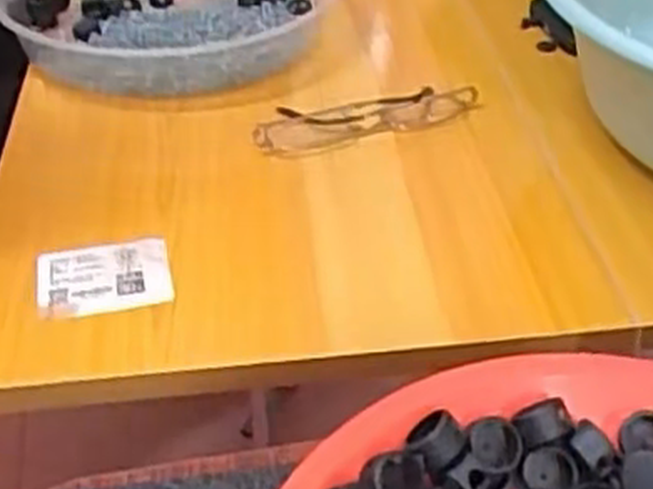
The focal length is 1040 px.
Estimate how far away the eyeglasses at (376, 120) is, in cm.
60.8
